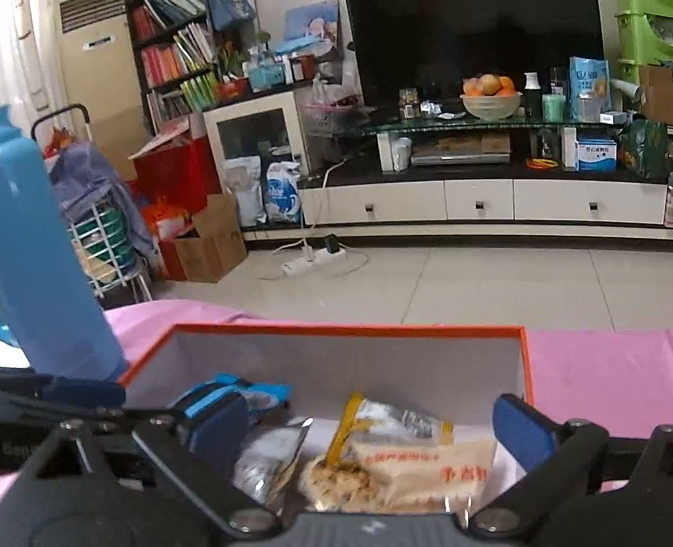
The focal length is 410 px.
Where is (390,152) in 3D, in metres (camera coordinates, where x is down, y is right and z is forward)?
(-0.436, 0.188, 1.457)

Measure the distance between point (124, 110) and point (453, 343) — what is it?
2.36m

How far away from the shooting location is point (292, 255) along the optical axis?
1653mm

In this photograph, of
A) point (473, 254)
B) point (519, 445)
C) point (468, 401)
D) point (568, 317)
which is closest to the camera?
point (519, 445)

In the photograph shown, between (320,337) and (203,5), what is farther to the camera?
(203,5)

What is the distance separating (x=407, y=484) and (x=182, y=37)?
7.282ft

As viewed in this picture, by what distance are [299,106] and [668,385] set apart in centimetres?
155.5

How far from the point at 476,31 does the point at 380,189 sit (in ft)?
2.38

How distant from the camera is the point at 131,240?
56.49 inches

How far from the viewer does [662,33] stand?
1045mm

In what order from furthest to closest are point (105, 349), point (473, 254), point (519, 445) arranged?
1. point (473, 254)
2. point (105, 349)
3. point (519, 445)

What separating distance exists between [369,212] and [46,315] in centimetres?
126.0

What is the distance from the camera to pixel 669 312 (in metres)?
0.92

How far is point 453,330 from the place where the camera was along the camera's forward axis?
25.6cm

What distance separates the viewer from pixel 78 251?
1.26m

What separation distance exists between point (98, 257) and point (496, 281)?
53.06 inches

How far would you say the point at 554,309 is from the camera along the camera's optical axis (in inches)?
41.69

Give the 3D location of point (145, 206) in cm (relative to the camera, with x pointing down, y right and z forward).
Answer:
(-31.0, -87.3, 175.3)

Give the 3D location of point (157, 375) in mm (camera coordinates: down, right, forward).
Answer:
(81, -149, 314)

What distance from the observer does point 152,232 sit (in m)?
1.66

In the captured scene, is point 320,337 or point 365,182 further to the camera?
point 365,182

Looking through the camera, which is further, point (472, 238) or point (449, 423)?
point (472, 238)

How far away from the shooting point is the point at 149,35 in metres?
1.84
